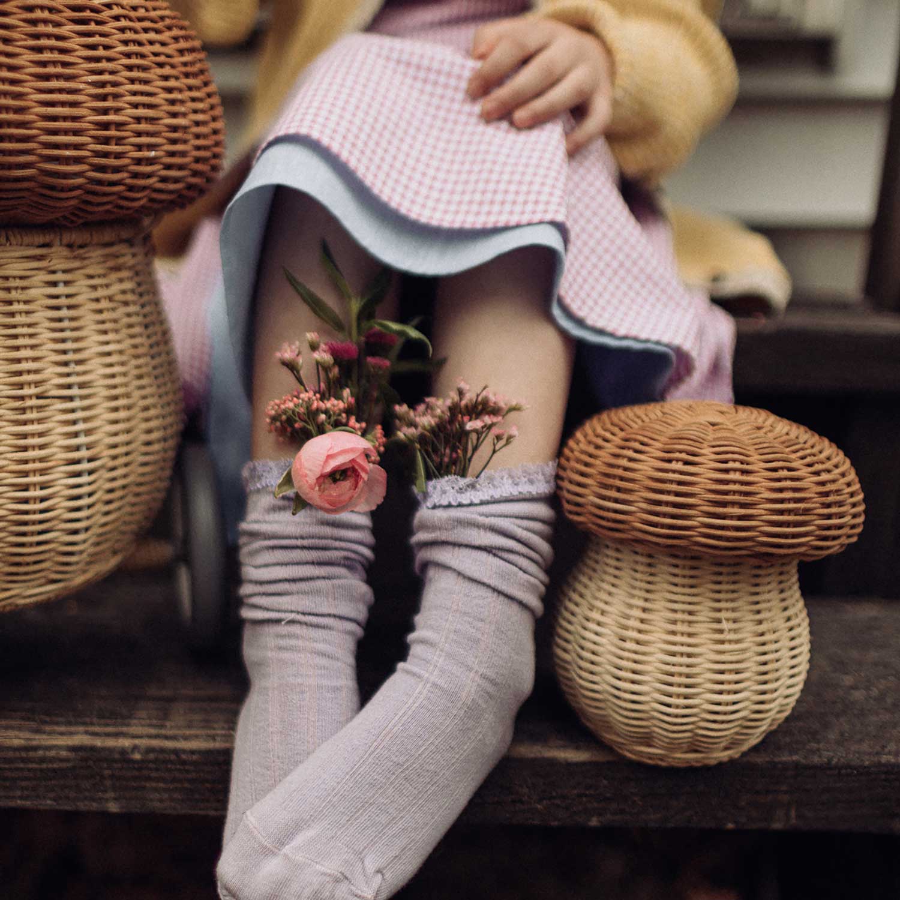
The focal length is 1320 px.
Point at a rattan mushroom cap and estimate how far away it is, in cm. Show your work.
Pixel: (709, 482)
Endpoints: (561, 464), (860, 501)
Span in the image = sqrt((860 - 561)^2 + (501 - 464)^2) = 301 px
Real span: about 17.0 cm
Distance from the camera = focal length * real span / span in the image = 1320 * 17.0 / 301 = 74.6 cm
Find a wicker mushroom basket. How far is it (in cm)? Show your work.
Pixel: (695, 572)
Endpoints: (654, 761), (730, 408)
Span in the image = sqrt((730 - 654)^2 + (761 - 408)^2) = 361 px
Real span: about 21.0 cm
Distance from the camera = focal length * real span / span in the image = 1320 * 21.0 / 361 = 76.8 cm
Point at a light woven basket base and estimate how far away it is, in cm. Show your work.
Pixel: (680, 651)
Endpoints: (555, 637), (807, 666)
Span in the image = sqrt((807 - 555)^2 + (666 - 637)^2) = 254 px
Real span: about 14.9 cm
Distance from the camera = focal length * real span / span in the image = 1320 * 14.9 / 254 = 77.4 cm
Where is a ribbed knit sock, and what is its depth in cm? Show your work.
Pixel: (295, 633)
Endpoints: (228, 840), (287, 460)
Span in the image = sqrt((287 - 228)^2 + (840 - 460)^2) = 385 px
Real span: about 23.3 cm
Distance from the camera = focal length * real span / span in the image = 1320 * 23.3 / 385 = 79.9 cm
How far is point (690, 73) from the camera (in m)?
0.95
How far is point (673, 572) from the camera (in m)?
0.77
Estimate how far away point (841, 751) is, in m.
0.83
